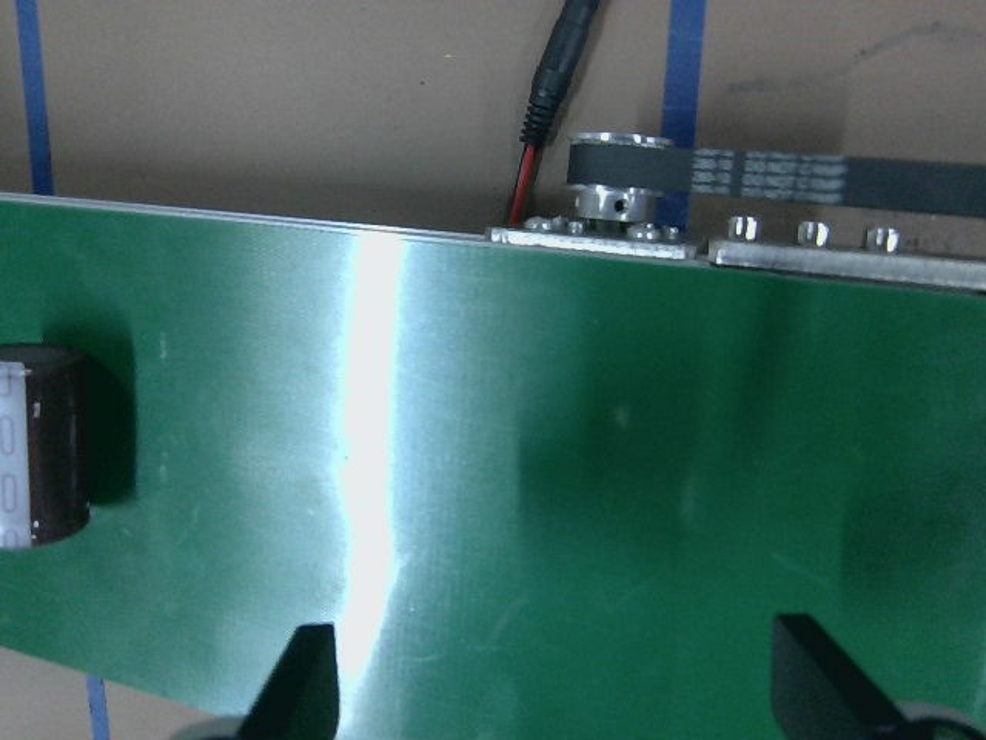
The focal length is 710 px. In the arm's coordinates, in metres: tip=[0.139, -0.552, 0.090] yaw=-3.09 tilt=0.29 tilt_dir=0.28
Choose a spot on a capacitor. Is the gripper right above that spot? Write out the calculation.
Capacitor: at (42, 376)
Where the gripper would land: (568, 589)
Gap right in the picture ≈ -0.136 m
Gap up in the picture ≈ 0.054 m
Picture right, in the arm's axes = (cos(yaw), sin(yaw)) = (cos(-3.09), sin(-3.09)) = (-0.999, -0.052)
Picture up, in the arm's axes = (-sin(yaw), cos(yaw)) = (0.052, -0.999)
Move = gap right · picture right + gap up · picture up = -0.136 · (-0.999, -0.052) + 0.054 · (0.052, -0.999) = (0.139, -0.047) m
New position = tip + move = (0.139, -0.552) + (0.139, -0.047) = (0.278, -0.599) m
Distance to move = √(0.139² + (-0.047)²) = 0.147 m
Lined up (within 0.02 m)? 0.147 ≥ 0.02, so no
